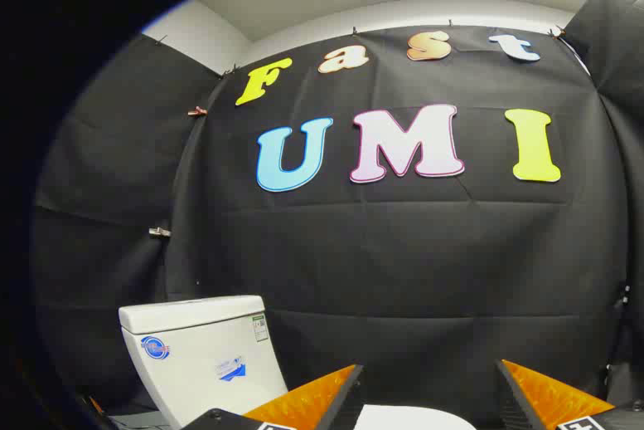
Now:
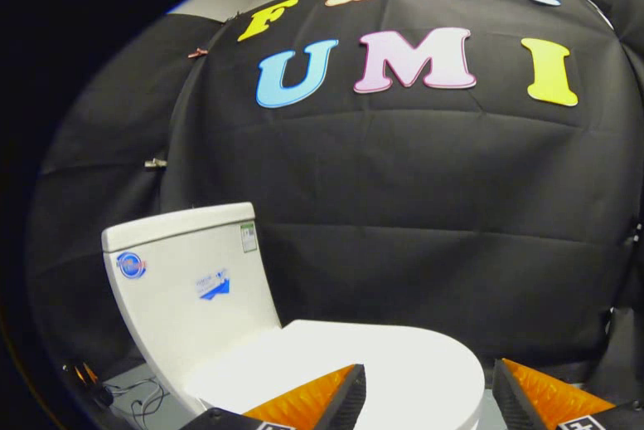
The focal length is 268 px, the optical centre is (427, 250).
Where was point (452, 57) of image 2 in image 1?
[441, 141]
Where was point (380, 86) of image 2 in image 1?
[374, 176]
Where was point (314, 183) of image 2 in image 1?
[316, 272]
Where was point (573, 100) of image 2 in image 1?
[556, 174]
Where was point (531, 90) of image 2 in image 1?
[516, 170]
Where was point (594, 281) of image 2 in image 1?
[589, 346]
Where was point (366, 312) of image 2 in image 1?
[372, 391]
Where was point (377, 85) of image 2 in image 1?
[372, 174]
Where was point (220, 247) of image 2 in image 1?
[235, 337]
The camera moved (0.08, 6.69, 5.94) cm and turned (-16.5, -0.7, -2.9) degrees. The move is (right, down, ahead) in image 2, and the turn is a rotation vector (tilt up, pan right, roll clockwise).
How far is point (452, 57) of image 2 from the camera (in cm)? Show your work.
Same point in image 1: (441, 141)
Lens distortion: too large to triangulate
Estimated depth ≈ 58.5 cm
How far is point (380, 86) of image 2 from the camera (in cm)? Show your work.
Same point in image 1: (374, 176)
Lens distortion: too large to triangulate
Estimated depth ≈ 63.4 cm
